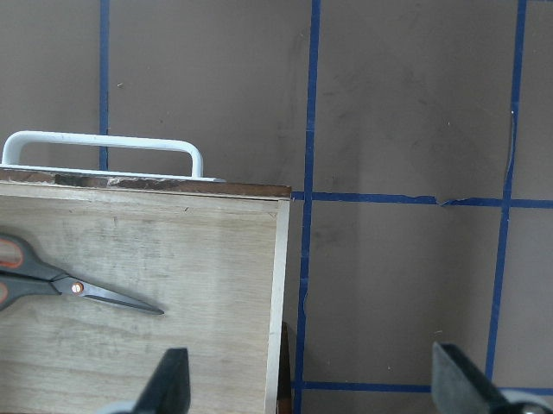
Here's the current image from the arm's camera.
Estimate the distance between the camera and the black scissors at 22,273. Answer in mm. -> 358 millimetres
